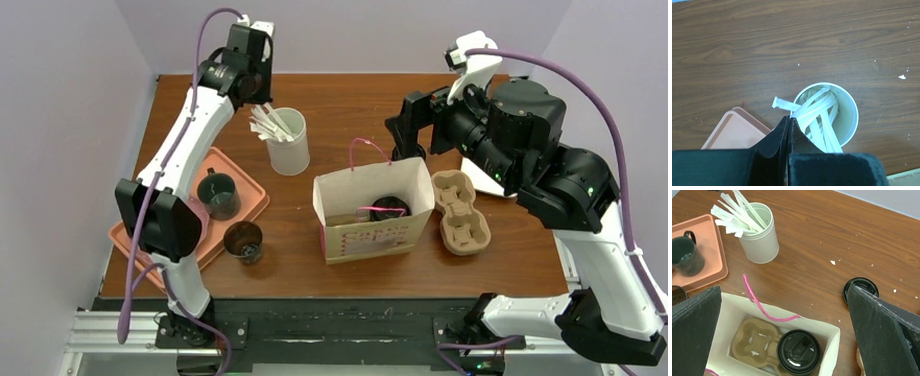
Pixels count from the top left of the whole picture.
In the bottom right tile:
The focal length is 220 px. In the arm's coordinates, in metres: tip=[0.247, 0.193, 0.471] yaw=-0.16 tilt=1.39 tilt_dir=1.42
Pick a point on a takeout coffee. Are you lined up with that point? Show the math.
Takeout coffee: pixel (799, 351)
Going straight down, the gripper lands at: (798, 353)
Error right in the picture ~ 0.001 m
Error up in the picture ~ 0.004 m
Picture right, in the arm's axes = (cos(yaw), sin(yaw)) = (cos(-0.16), sin(-0.16)) = (0.987, -0.159)
Picture up, in the arm's axes = (-sin(yaw), cos(yaw)) = (0.159, 0.987)
Move = error right * picture right + error up * picture up = 0.001 * (0.987, -0.159) + 0.004 * (0.159, 0.987) = (0.002, 0.004) m
Goal = tip + move = (0.247, 0.193) + (0.002, 0.004) = (0.249, 0.197) m
Distance to move = sqrt(0.002**2 + 0.004**2) = 0.004 m
Lined up (within 0.02 m)? 0.004 < 0.02, so yes
